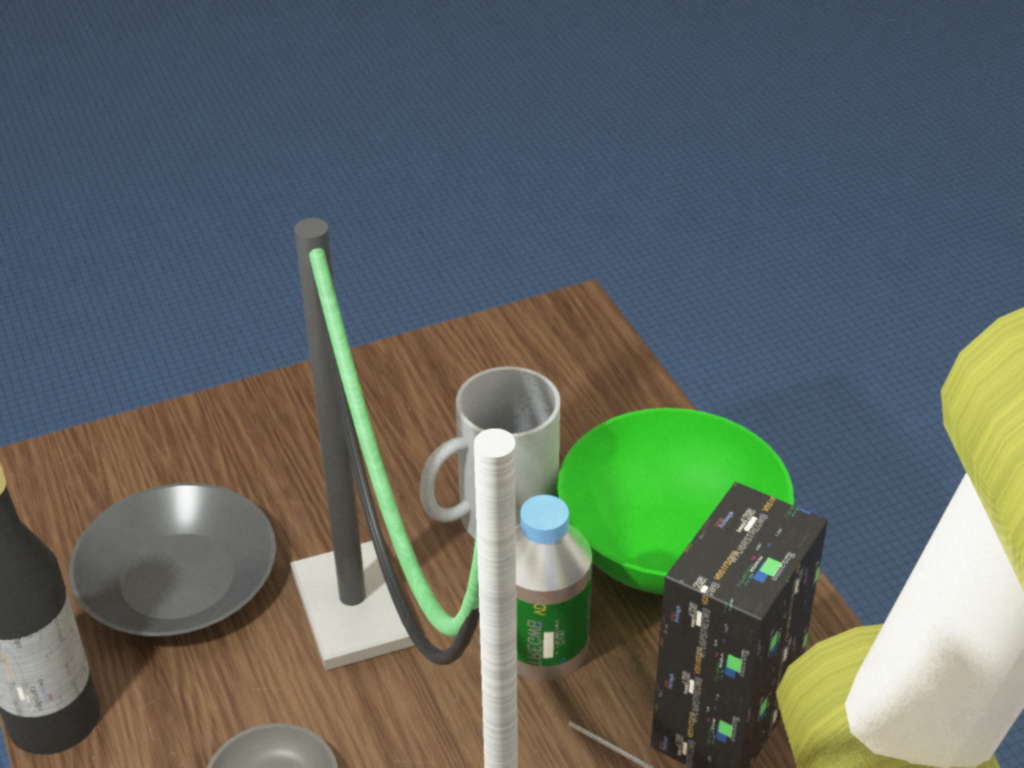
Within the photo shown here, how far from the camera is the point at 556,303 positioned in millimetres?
1370

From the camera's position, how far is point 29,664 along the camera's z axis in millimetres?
974

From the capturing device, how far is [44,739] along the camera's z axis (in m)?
1.022

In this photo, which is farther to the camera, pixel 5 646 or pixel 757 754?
pixel 757 754

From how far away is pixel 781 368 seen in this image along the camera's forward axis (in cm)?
226.1

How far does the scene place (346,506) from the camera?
3.410ft

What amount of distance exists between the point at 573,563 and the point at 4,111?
2060 mm

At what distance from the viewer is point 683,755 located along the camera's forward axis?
101.8 centimetres

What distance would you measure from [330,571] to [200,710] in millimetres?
133

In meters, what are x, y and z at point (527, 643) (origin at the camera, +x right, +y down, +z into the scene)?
(0.010, 0.169, 1.051)

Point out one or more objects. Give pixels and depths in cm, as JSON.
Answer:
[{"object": "mug", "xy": [509, 411], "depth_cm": 116.6}, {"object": "bottle", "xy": [551, 591], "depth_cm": 101.4}]

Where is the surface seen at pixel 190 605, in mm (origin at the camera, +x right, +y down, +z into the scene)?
(-223, 154, 1119)

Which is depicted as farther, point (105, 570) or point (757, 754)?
point (105, 570)

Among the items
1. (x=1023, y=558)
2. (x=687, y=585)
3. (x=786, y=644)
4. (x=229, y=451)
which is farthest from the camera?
(x=229, y=451)

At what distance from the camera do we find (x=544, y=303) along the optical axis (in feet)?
4.494

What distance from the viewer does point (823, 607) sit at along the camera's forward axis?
1.119 metres

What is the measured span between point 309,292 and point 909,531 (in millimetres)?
1290

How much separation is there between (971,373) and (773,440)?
4.852 ft
